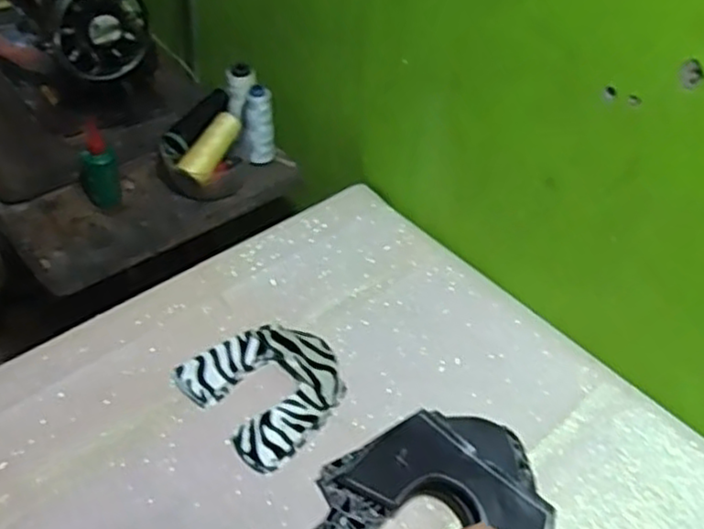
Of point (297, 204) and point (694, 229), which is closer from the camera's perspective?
point (694, 229)

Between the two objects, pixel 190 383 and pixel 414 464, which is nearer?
pixel 414 464

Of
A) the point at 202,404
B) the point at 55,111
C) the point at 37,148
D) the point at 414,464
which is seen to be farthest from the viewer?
the point at 55,111

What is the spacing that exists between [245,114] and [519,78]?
1.355ft

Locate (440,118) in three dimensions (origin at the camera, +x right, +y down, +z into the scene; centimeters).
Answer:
(10.7, -17.6, 85.4)

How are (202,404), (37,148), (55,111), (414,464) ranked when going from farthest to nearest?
(55,111) → (37,148) → (202,404) → (414,464)

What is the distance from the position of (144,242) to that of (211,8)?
485 mm

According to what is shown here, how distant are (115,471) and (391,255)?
42.5 cm

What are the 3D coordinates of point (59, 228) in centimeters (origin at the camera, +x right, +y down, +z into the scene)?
(-38.2, -4.7, 91.0)

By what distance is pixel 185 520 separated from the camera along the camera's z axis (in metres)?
0.636

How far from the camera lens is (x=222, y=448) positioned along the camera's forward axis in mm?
685

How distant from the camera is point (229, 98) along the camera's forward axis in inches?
39.49

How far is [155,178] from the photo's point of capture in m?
0.999

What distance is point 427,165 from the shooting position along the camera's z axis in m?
0.917

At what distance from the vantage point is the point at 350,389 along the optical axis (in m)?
0.751

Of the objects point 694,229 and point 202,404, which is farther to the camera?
point 202,404

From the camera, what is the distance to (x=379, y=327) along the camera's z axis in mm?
828

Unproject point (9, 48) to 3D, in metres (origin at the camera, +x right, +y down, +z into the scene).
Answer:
(-0.568, -0.358, 1.161)

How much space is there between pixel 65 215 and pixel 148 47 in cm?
27.5

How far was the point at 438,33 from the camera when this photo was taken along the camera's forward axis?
0.817 metres

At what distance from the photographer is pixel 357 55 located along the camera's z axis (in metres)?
0.998

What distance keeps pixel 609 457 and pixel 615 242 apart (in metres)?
0.218

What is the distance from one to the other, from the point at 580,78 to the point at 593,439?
1.185ft
